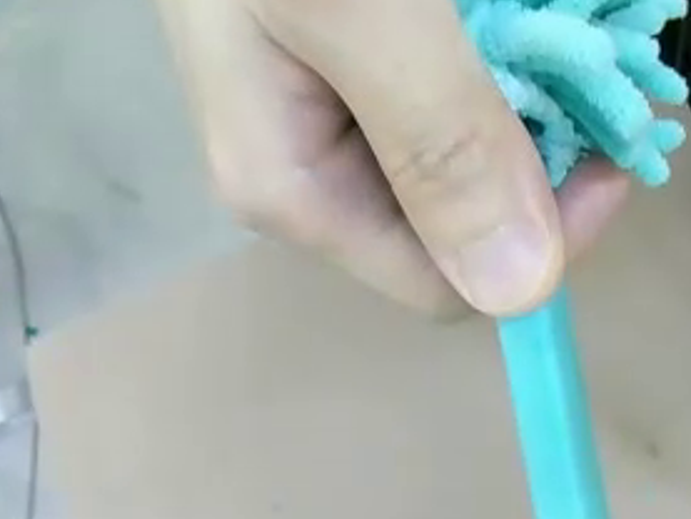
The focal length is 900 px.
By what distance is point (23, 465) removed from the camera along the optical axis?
60.87 inches

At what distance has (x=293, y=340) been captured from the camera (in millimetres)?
467

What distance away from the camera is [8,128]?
1.773 m

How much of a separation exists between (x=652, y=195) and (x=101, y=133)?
1.421m

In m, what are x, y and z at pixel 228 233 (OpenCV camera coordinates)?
(-0.201, -0.047, 1.547)

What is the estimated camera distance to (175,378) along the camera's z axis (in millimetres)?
484

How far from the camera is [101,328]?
0.507 meters

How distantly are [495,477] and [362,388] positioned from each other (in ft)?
0.262

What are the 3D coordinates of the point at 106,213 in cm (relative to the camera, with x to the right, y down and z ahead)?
(-44.3, -9.1, 163.9)

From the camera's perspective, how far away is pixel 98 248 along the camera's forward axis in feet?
5.339

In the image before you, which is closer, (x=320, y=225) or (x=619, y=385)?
(x=320, y=225)

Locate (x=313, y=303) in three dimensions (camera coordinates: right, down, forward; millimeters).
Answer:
(-17, 22, 468)

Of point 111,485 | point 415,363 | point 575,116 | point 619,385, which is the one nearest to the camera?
point 575,116

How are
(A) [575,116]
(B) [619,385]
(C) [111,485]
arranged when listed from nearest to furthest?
(A) [575,116] < (B) [619,385] < (C) [111,485]

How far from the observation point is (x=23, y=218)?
1.701 meters

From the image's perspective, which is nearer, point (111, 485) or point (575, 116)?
point (575, 116)

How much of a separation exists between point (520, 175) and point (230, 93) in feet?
0.162

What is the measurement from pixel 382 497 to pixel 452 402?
0.058 meters

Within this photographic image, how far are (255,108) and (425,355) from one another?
309 mm

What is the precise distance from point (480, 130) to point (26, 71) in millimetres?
1844

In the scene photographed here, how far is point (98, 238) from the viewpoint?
5.352 feet

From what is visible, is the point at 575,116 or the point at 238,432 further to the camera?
the point at 238,432

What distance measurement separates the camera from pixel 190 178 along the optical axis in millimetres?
1599
